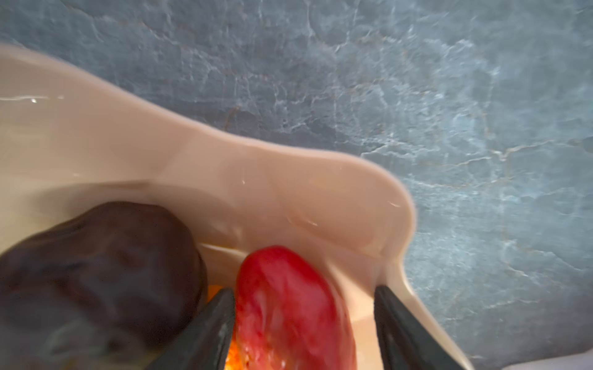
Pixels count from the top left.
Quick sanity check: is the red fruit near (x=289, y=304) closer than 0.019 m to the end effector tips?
Yes.
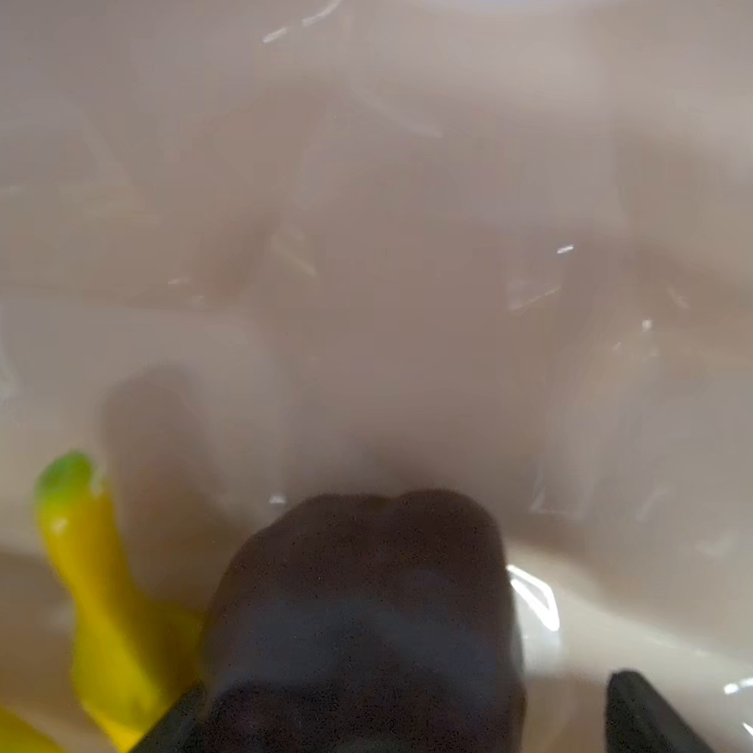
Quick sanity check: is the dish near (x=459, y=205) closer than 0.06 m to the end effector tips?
No.
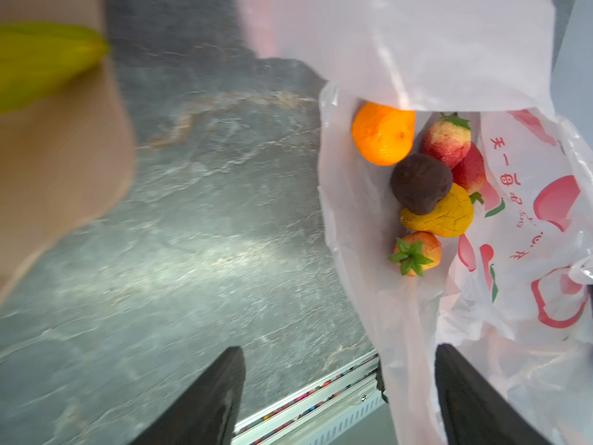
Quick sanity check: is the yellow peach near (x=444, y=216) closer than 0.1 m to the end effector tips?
No.
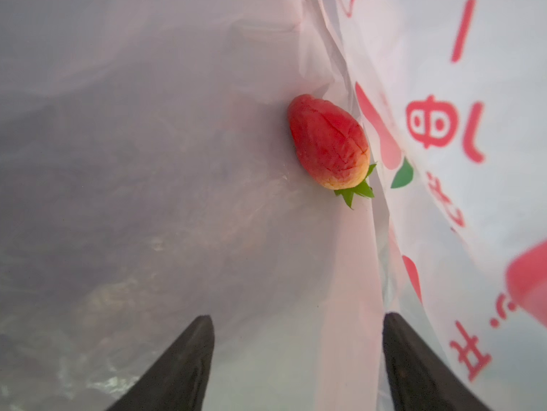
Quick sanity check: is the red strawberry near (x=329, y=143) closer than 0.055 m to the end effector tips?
No.
